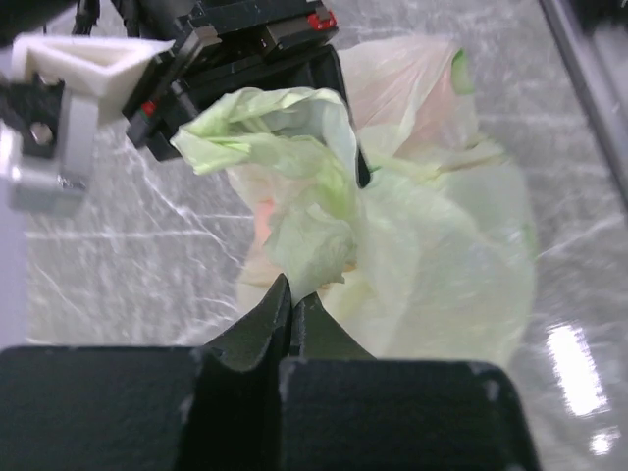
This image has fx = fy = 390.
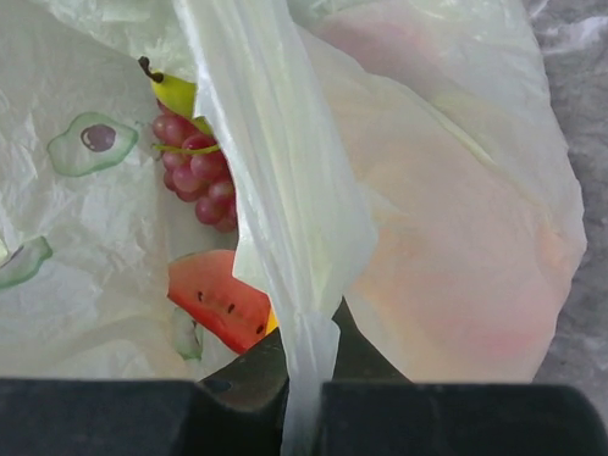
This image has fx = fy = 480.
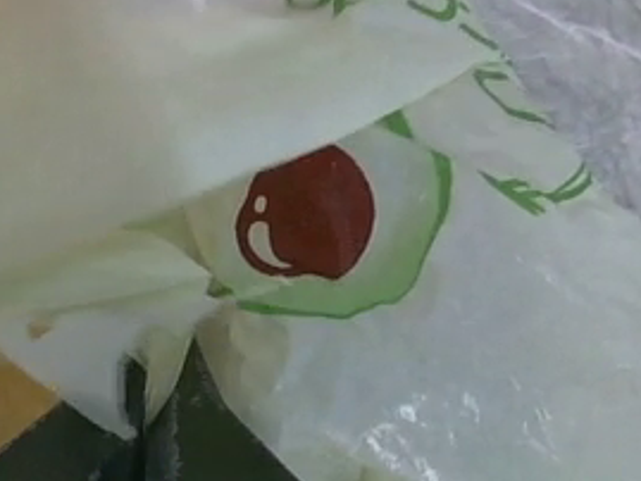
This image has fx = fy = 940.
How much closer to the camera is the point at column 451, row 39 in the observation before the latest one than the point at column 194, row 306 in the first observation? 18 cm
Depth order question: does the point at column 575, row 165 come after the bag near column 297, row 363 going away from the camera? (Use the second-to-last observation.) Yes
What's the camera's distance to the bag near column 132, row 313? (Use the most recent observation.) 13 cm
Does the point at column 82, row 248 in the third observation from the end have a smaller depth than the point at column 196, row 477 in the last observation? No
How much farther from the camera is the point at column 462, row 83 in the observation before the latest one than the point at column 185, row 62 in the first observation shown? 12 cm
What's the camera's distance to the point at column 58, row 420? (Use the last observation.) 10 cm
